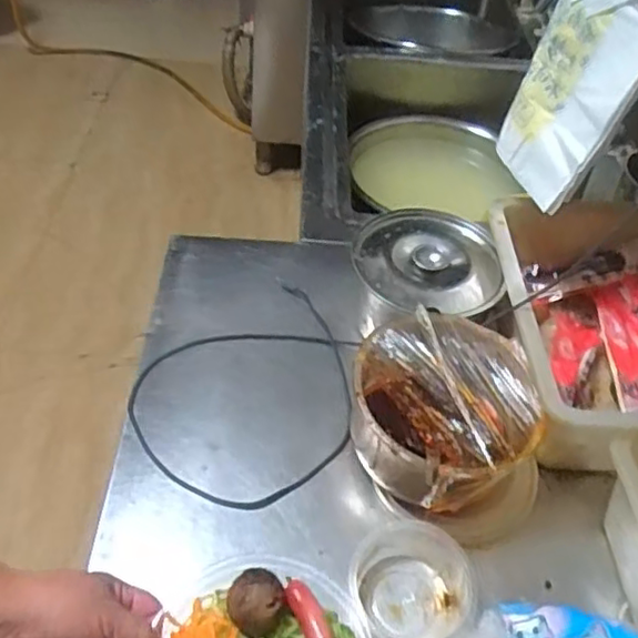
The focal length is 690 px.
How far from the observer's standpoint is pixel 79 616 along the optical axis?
18.34 inches

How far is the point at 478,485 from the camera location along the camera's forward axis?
24.53 inches

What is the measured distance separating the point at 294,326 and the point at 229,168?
1.832 meters

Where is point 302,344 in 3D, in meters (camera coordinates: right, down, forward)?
(-0.019, 0.029, 0.812)

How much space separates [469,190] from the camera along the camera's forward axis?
1381mm

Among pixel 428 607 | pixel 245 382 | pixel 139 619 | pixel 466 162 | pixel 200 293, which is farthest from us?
pixel 466 162

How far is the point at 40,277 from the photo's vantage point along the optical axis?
6.955ft

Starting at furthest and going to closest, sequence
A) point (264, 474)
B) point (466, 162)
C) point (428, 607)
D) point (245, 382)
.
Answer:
point (466, 162) > point (245, 382) > point (264, 474) > point (428, 607)

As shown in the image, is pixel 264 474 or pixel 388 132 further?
pixel 388 132

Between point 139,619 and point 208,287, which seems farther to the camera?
point 208,287

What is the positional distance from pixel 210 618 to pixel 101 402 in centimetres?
130.0

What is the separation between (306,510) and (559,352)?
1.145 feet

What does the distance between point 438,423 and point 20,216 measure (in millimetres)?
2072

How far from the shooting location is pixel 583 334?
0.820 m

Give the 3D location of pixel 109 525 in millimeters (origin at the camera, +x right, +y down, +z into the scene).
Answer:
(-188, 184, 643)

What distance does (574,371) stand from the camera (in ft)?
2.560

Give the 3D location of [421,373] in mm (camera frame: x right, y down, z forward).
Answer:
(96, 50, 651)

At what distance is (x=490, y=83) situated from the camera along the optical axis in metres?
1.422

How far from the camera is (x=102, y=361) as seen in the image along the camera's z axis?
1851 millimetres

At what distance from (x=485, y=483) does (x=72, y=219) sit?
6.746 ft

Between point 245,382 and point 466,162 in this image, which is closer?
point 245,382

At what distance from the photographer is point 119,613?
48.2 centimetres

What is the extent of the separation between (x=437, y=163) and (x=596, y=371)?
71.6cm
